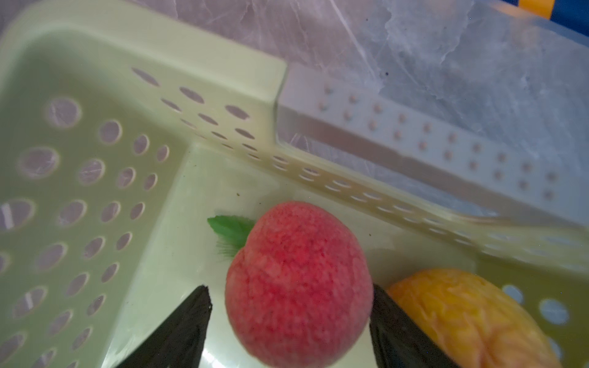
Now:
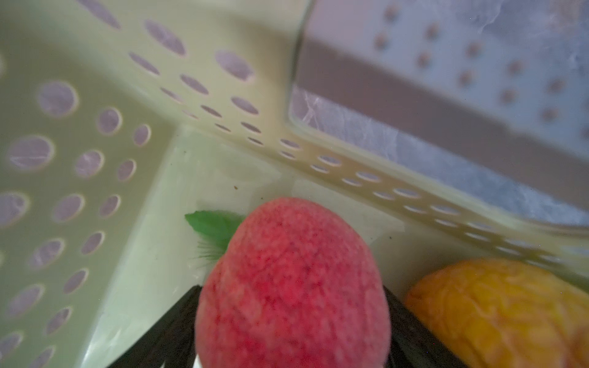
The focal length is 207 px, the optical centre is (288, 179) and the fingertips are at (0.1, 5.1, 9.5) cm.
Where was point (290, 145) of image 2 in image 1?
[280, 160]
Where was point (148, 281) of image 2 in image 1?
[167, 274]
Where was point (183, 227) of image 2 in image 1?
[203, 229]
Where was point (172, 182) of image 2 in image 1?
[184, 191]
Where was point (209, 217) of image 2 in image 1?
[227, 221]
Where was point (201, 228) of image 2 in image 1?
[220, 230]
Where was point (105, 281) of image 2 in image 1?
[131, 275]
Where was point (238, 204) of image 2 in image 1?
[248, 211]
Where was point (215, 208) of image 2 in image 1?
[231, 214]
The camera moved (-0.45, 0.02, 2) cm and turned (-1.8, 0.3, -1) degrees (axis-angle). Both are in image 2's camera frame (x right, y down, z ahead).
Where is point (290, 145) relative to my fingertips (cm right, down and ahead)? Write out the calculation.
In image 1: (280, 160)
Lens distortion: small, but non-square pixels can throw off triangulation
Estimated depth ≈ 7.6 cm
Right of the camera = (x − centre x) × depth / focal length = (290 − 288) × 7.6 / 207 = 0.1 cm
Down from the camera = (y − centre y) × depth / focal length = (145 − 179) × 7.6 / 207 = -1.2 cm
From the fingertips = (right, down, depth) − fingertips = (0.1, -1.2, 7.6) − (0.1, 5.1, 9.5) = (0.0, -6.3, -1.9) cm
Between the fingers? no
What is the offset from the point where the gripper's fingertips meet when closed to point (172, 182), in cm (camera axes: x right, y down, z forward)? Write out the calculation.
In image 1: (184, 191)
Lens distortion: small
Corrected for the turn = (184, 191) rotated by (1.8, -0.3, 1) degrees = (183, 183)
Shift in x = 183 − 172 = 11 px
Pixels from centre = 183 − 288 = -105 px
Depth = (focal length × move right − pixels from centre × move ahead) / shift = (207 × (-0.45) − (-105) × 2) / 11 = (-93.15 − (-210)) / 11 = 116.85 / 11 = 10.6 cm
Right of the camera = (x − centre x) × depth / focal length = (172 − 288) × 10.6 / 207 = -5.9 cm
Down from the camera = (y − centre y) × depth / focal length = (182 − 179) × 10.6 / 207 = 0.2 cm
From the fingertips = (right, down, depth) − fingertips = (-5.9, 0.2, 10.6) − (0.1, 5.1, 9.5) = (-6.0, -4.9, 1.1) cm
Between the fingers? no
